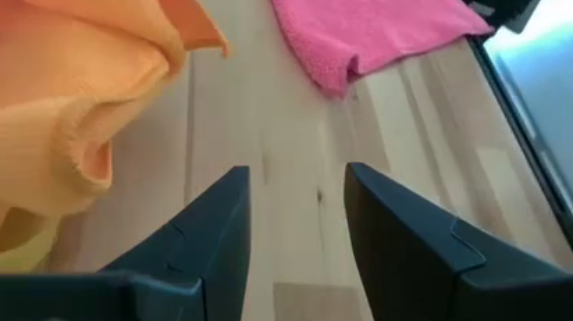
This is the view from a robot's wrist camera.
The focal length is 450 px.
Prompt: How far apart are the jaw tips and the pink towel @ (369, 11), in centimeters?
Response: 30.7

